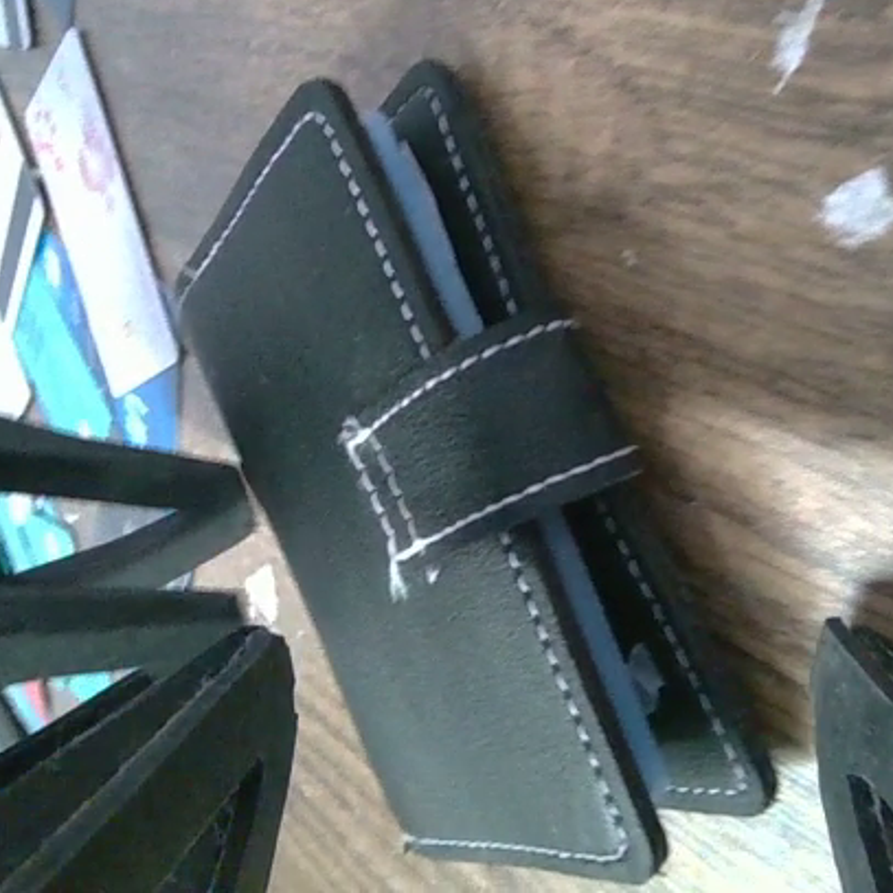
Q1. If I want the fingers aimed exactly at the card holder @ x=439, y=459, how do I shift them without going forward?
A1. 1.4 cm left / 1.8 cm up

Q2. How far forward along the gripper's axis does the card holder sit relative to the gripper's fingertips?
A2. 1.6 cm

